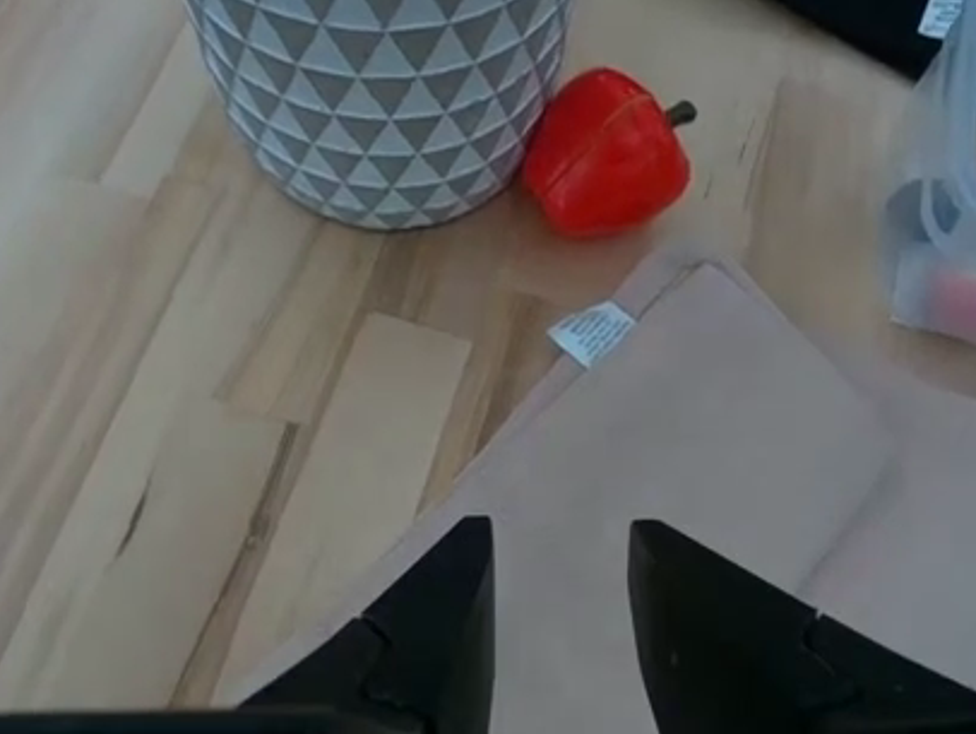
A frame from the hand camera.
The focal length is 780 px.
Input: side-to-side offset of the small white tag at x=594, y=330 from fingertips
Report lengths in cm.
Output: Right by 3 cm
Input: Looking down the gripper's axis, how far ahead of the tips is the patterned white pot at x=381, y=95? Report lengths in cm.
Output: 16 cm
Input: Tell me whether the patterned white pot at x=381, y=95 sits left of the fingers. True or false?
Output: True
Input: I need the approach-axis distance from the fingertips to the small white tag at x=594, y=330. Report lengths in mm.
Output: 188 mm
